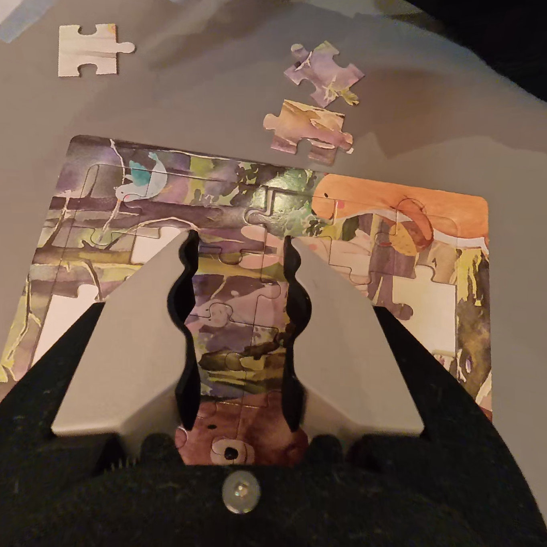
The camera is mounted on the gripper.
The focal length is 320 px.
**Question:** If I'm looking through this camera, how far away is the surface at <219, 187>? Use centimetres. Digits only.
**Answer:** 16.2

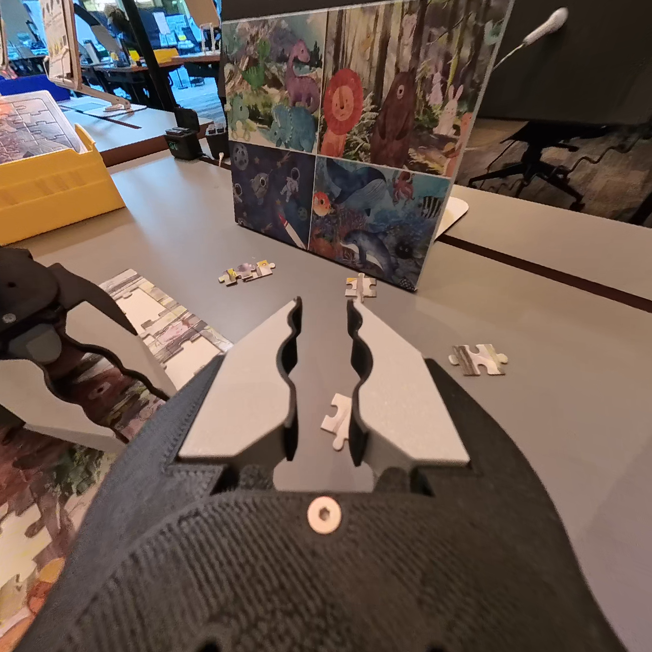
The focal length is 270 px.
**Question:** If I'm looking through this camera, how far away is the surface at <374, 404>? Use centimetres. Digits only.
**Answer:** 7.6

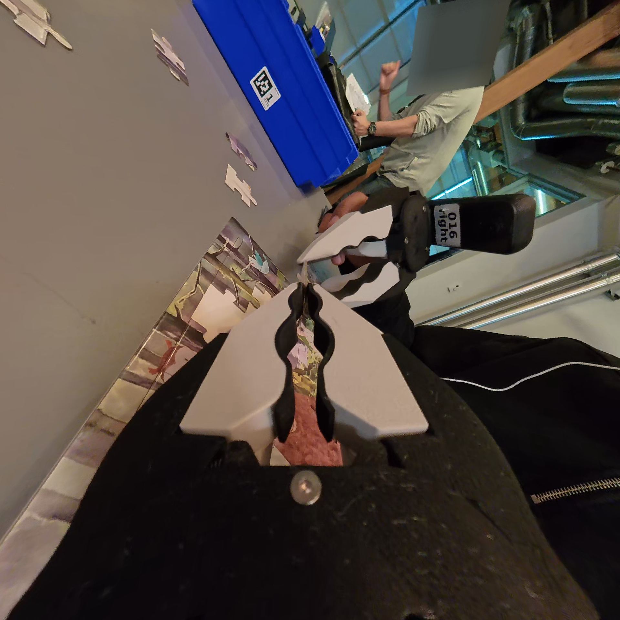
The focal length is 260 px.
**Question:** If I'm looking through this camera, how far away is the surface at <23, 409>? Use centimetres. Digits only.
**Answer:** 8.0

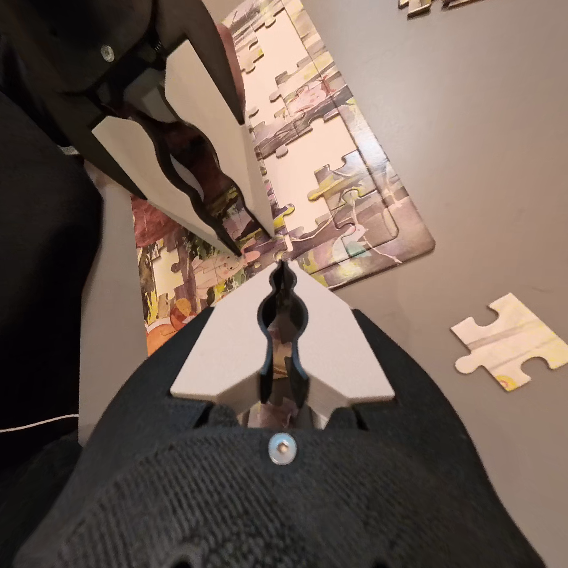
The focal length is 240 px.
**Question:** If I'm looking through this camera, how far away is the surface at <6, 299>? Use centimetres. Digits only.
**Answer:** 19.0

